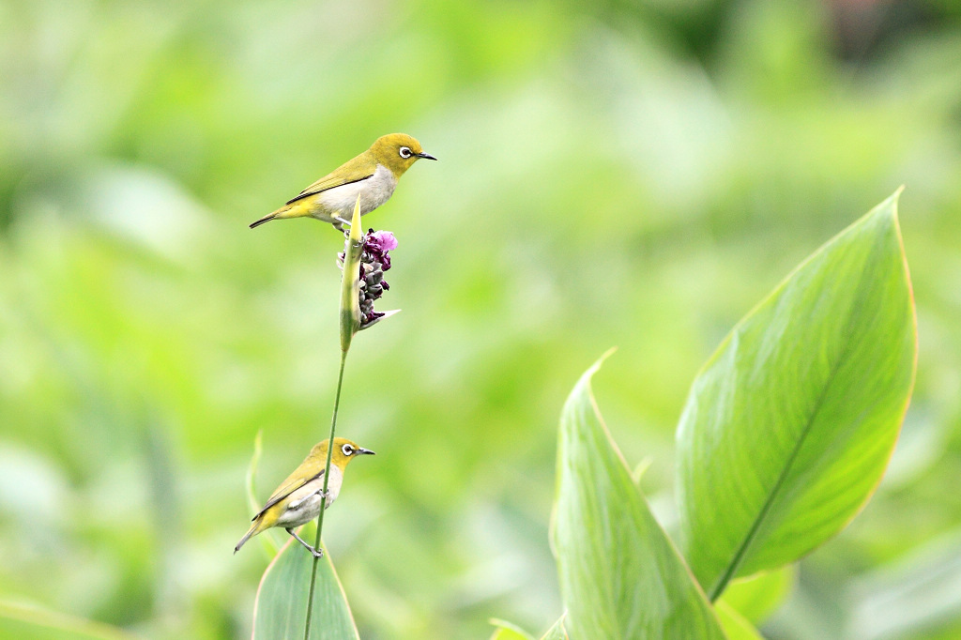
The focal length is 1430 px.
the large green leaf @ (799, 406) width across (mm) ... 125
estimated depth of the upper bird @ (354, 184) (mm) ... 734
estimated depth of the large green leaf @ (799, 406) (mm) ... 881
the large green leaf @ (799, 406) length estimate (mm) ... 272
